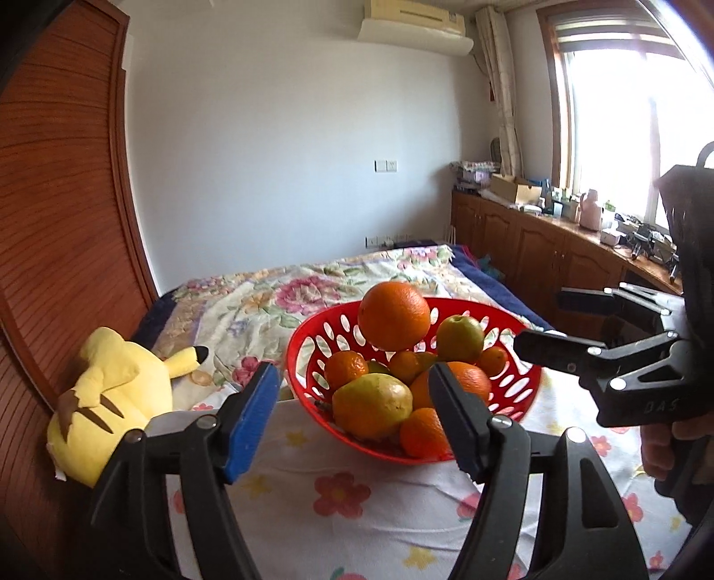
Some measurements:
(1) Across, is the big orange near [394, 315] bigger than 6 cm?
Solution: yes
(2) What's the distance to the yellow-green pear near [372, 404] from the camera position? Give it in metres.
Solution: 0.206 m
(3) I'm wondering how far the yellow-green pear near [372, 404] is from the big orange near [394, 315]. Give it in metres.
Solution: 0.104 m
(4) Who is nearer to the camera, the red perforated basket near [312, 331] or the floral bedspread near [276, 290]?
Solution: the red perforated basket
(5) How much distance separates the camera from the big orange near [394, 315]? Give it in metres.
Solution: 0.282 m
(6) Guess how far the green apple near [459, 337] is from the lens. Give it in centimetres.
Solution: 27.1 cm
